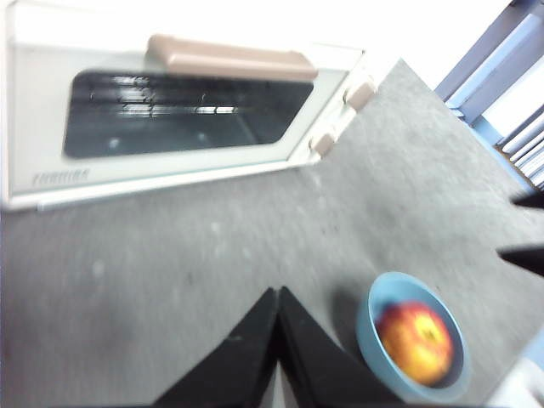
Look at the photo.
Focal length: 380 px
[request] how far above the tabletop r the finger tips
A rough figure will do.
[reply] 234 mm
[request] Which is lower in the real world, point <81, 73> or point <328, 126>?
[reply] Point <328, 126>
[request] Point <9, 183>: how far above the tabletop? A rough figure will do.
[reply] 56 mm
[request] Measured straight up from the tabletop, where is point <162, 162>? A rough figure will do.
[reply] 60 mm
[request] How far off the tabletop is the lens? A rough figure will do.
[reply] 333 mm
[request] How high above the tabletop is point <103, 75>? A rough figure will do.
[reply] 161 mm
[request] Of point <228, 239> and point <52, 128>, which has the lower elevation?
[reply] Point <228, 239>
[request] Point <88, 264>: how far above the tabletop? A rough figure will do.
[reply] 0 mm
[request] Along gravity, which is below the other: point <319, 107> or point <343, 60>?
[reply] Point <319, 107>
